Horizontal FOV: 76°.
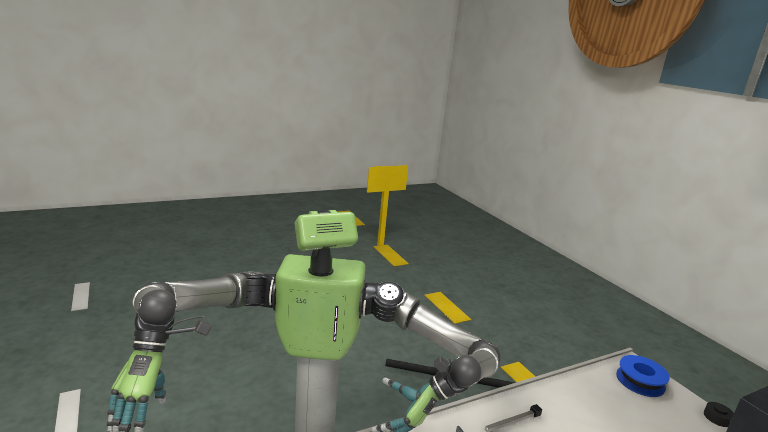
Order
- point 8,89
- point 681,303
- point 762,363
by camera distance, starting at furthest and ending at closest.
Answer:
point 8,89 → point 681,303 → point 762,363

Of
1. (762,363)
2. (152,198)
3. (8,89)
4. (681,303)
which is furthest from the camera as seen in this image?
(152,198)

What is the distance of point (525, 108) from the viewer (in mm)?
5539

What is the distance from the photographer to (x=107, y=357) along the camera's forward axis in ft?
10.166

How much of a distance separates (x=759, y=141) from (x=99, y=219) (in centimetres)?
578.4

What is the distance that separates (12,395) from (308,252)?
2.495 meters

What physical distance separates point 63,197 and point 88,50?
5.054 ft

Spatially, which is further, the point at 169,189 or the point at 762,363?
the point at 169,189

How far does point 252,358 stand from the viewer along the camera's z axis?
126.55 inches

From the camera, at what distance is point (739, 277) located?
371.2 cm

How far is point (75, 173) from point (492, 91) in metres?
4.731

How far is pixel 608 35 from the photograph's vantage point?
4241 millimetres

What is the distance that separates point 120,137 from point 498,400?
4922 millimetres

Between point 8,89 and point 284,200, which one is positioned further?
point 284,200

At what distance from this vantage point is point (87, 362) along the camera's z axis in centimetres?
304.0

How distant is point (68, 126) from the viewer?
498.6 centimetres

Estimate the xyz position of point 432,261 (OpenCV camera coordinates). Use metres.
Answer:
(0.471, 0.442, 4.808)

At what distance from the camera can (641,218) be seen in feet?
14.395

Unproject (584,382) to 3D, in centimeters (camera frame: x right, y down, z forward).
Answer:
(78.7, 65.3, 194.4)

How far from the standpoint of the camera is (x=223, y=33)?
531.8 cm

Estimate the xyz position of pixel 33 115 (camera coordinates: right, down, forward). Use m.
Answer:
(-3.412, -0.978, 4.823)

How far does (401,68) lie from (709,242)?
4028mm

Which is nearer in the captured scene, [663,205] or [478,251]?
[663,205]
